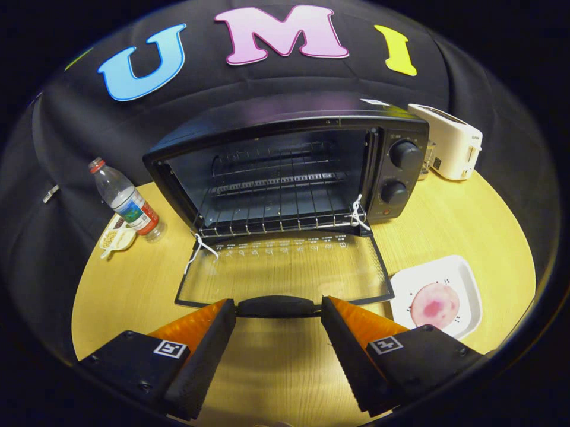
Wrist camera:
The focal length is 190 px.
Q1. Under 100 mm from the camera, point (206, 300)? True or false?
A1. False.

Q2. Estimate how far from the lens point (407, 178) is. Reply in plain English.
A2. Somewhere near 208 mm.

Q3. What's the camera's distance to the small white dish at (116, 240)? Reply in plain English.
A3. It's 336 mm away.

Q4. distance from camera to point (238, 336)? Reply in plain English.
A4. Approximately 195 mm.

